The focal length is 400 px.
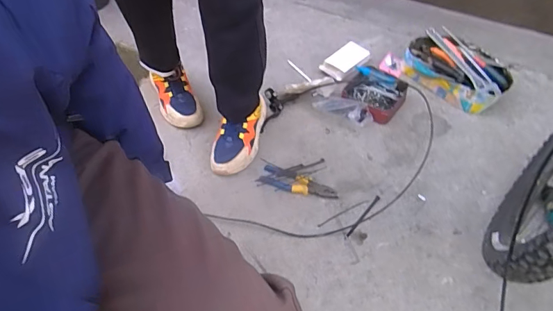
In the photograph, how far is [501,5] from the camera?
1.461 m

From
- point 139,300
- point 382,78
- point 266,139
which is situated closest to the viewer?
point 139,300

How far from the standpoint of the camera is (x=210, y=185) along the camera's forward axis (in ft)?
3.207

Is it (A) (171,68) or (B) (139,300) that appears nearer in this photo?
(B) (139,300)

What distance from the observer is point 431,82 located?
1.200 metres

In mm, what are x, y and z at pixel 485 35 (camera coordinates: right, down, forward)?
(744, -428, 1434)

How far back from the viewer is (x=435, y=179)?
3.321 feet

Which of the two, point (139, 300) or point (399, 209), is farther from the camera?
point (399, 209)

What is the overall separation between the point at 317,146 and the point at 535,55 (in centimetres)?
87.2

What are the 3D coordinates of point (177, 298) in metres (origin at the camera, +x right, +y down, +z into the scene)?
(-0.071, 0.102, 0.288)

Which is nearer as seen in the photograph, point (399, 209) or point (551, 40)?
point (399, 209)

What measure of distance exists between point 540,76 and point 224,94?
3.414 feet

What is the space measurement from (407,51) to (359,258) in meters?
0.712

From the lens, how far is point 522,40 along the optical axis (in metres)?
1.410

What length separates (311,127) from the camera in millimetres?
1106

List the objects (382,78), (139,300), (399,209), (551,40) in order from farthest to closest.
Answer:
(551,40), (382,78), (399,209), (139,300)

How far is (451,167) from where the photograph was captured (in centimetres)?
103.6

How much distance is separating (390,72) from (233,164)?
60.9 cm

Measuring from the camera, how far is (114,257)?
0.318 m

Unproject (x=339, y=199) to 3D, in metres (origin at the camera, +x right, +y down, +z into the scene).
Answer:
(0.150, 0.105, 0.964)

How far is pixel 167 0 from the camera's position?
93.1 centimetres

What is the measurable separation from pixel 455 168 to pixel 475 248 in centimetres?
22.2

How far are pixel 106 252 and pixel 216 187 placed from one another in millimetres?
643
